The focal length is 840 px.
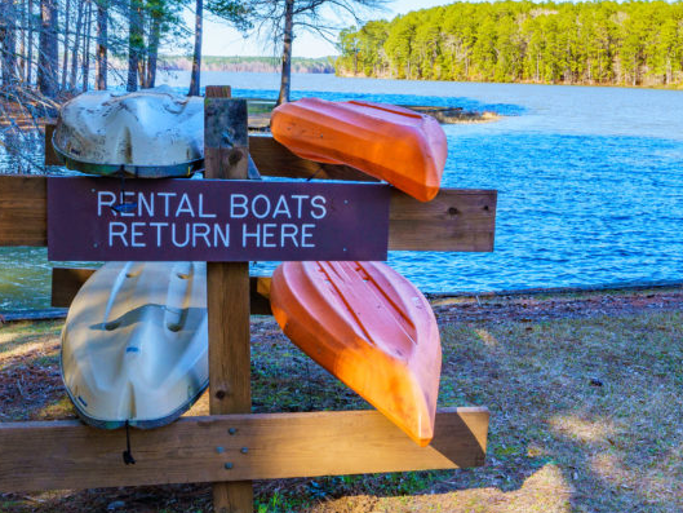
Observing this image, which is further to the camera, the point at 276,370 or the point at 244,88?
the point at 244,88

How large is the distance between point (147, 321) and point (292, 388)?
1.50 meters

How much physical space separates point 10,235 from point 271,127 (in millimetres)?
1052

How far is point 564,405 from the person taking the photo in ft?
16.5

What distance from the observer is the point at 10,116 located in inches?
523

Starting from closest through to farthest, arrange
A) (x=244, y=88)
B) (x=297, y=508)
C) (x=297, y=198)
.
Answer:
(x=297, y=198)
(x=297, y=508)
(x=244, y=88)

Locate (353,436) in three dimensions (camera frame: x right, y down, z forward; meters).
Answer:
(0.07, 0.73, 3.50)

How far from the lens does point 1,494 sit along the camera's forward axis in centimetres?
397

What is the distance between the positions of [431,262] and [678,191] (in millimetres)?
11003

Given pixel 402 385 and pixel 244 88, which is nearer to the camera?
pixel 402 385

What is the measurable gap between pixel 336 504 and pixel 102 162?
6.03 feet

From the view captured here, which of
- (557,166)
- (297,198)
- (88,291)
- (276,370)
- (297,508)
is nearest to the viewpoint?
(297,198)

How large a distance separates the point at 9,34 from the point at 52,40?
4228 mm

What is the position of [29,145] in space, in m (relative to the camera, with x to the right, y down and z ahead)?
(-5.49, -2.05, 16.25)

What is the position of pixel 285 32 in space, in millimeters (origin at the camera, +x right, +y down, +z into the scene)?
(-1956, -8614, 32569)

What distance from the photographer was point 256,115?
130 ft

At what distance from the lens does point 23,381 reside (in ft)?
18.7

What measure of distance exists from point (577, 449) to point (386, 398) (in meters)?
1.46

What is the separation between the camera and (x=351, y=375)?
3720 millimetres

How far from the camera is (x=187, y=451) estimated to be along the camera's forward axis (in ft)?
11.4

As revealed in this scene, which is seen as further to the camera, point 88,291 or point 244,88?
point 244,88

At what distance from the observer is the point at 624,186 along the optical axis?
21239 millimetres

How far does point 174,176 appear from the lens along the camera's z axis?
320 centimetres
